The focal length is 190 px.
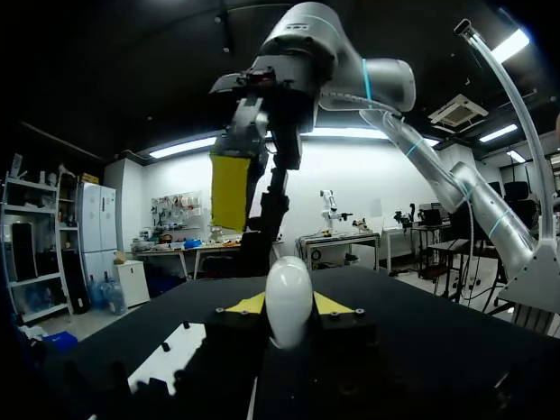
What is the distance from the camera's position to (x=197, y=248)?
2.51 m

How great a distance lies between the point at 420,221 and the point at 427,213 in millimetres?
421

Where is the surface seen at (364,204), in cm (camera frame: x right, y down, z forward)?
(146.4, -11.7, 307.3)

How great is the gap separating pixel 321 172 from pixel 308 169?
0.734 ft

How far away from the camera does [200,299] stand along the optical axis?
0.44 meters

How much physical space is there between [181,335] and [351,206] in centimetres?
317.3

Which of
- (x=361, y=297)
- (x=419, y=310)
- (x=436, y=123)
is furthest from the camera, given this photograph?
(x=436, y=123)

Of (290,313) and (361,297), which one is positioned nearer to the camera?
(290,313)

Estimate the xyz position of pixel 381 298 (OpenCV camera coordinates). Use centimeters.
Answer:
(21.7, 18.9, 33.2)

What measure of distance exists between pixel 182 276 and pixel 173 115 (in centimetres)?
293.9

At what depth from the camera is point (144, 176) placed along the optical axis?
3.38 metres

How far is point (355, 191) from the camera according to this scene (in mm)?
3122

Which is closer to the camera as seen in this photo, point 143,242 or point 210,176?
point 143,242

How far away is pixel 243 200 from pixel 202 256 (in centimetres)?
302.1

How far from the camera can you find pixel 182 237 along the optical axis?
3.09m

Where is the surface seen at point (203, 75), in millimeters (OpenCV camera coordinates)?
(-1215, -2096, 2222)

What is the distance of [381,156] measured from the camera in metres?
3.22

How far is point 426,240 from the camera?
8.331 feet

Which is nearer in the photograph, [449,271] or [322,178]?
[449,271]

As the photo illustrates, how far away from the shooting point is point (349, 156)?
3240mm

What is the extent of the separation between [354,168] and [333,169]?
0.42m

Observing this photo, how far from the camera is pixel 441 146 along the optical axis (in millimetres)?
3162

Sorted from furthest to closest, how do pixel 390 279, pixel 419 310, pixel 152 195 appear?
pixel 152 195 → pixel 390 279 → pixel 419 310
